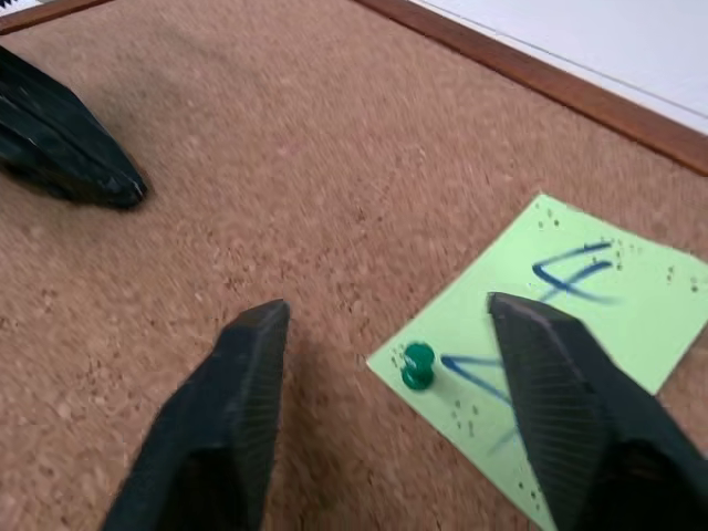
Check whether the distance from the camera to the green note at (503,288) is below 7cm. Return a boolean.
false

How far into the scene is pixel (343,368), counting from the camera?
10.7cm

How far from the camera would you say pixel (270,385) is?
8.9cm

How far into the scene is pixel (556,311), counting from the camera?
9.2cm

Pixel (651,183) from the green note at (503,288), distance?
6.9cm

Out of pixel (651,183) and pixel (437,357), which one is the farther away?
pixel (651,183)

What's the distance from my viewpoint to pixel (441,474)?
9.2cm

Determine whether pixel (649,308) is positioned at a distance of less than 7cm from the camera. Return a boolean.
false

